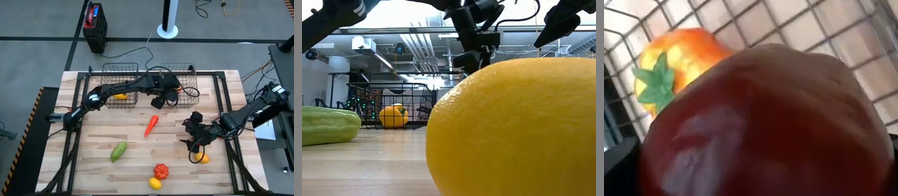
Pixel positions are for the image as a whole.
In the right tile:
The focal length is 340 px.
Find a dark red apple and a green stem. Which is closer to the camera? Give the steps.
Dark red apple: at (765, 158), depth ≈ 7.3 cm
Green stem: at (658, 83), depth ≈ 23.1 cm
Comparison: 7.3 < 23.1
Closer to the camera: dark red apple
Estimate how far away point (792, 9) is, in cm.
24.2
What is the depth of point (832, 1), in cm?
22.7
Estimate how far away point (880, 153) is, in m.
0.08
